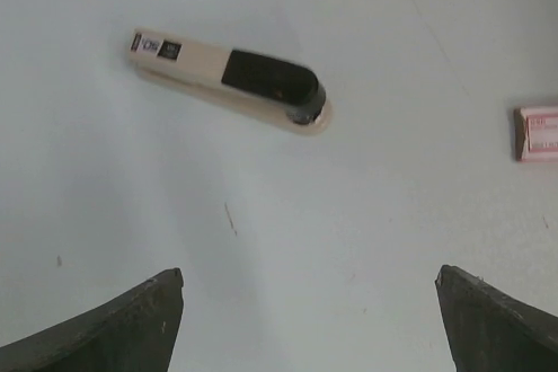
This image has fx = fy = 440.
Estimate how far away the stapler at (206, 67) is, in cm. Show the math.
Real size ~ 15.0 cm
Edges: (132, 43), (332, 110)
Size in the image = sqrt((332 - 132)**2 + (110 - 43)**2) = 211 px
Distance from the camera = focal length * real size / size in the image = 440 * 15.0 / 211 = 31.3 cm
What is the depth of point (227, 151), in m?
0.339
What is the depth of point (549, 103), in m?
0.334
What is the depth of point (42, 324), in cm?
34.0
